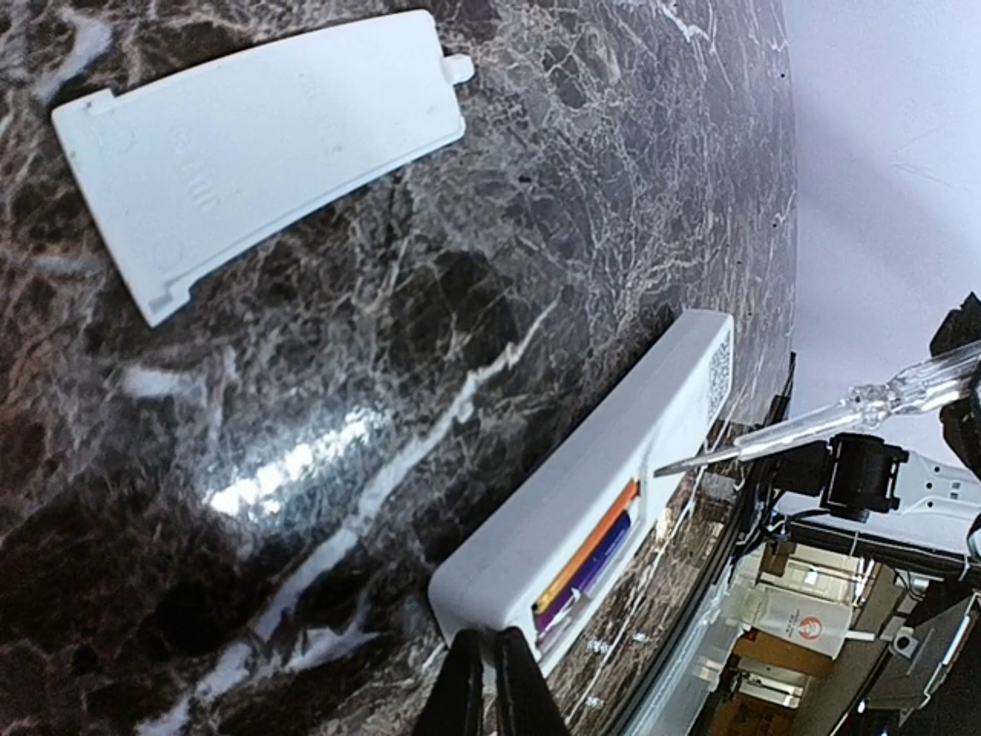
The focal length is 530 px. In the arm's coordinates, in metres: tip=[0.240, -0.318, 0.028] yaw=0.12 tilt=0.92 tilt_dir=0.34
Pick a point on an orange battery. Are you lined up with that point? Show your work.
Orange battery: pixel (632, 491)
Going straight down, the gripper lands at: (429, 617)
Offset right in the image ≈ 0.050 m
Offset up in the image ≈ 0.015 m
Image right, in the arm's axes = (cos(yaw), sin(yaw)) = (cos(0.12), sin(0.12)) = (0.993, 0.120)
Image up, in the arm's axes = (-sin(yaw), cos(yaw)) = (-0.120, 0.993)
Move = offset right * image right + offset up * image up = 0.050 * (0.993, 0.120) + 0.015 * (-0.120, 0.993) = (0.048, 0.021) m
Target = tip + move = (0.240, -0.318) + (0.048, 0.021) = (0.288, -0.297) m
Distance to move = sqrt(0.048^2 + 0.021^2) = 0.052 m
Lined up (within 0.02 m)? 0.052 >= 0.02, so no
